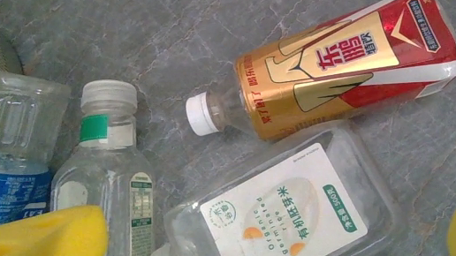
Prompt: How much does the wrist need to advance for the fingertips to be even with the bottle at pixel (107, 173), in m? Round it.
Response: 0.12m

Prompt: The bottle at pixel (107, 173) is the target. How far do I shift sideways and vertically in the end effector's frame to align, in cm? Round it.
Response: Left by 11cm; down by 8cm

